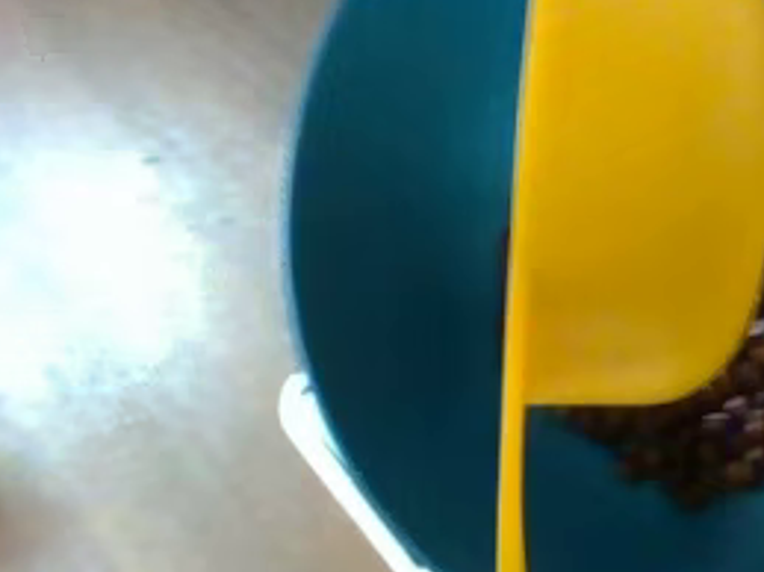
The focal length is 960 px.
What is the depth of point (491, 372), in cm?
24.0
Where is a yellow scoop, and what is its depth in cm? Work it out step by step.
Pixel: (650, 101)
Opposite edges: (507, 315), (743, 331)
Apparent size = sqrt((743 - 507)**2 + (331 - 315)**2) = 237 px
Real size ~ 2.8 cm
Distance from the camera = focal length * real size / apparent size = 960 * 2.8 / 237 = 11.3 cm
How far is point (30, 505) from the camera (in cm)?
38.9
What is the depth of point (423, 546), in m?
0.192
